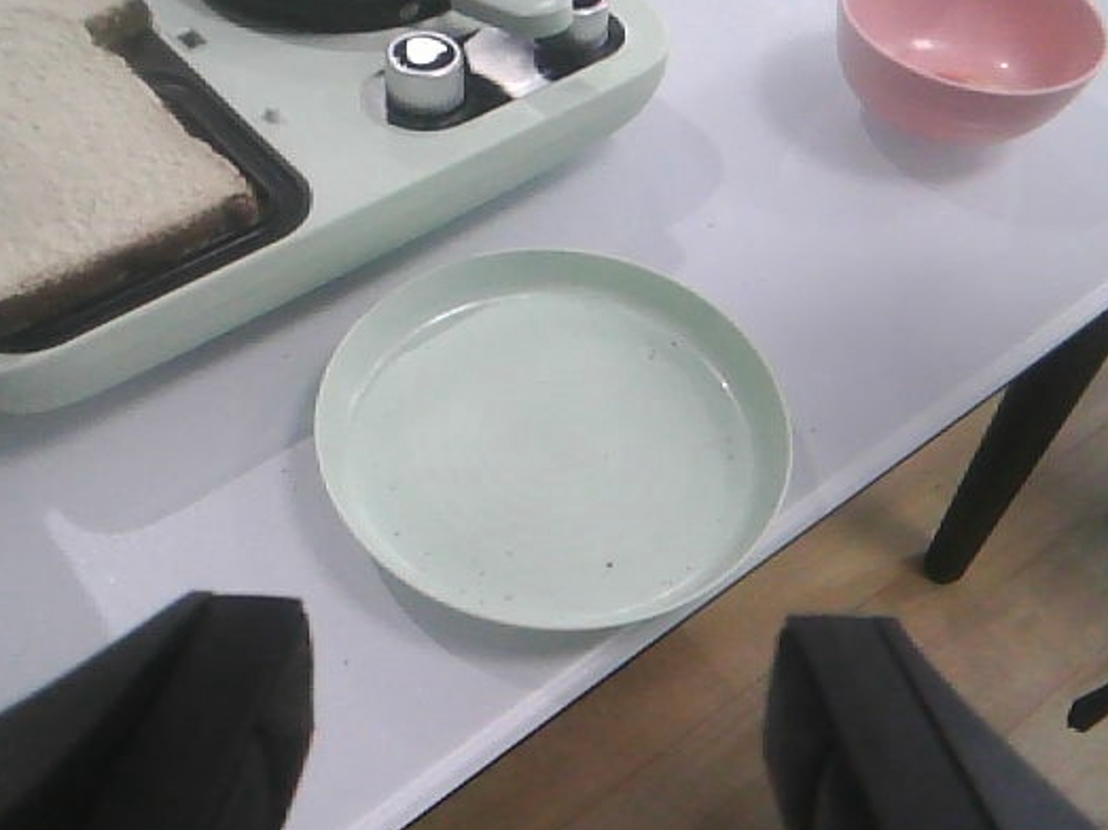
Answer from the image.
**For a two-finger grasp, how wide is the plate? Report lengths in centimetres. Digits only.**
18.2

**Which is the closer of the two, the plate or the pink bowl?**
plate

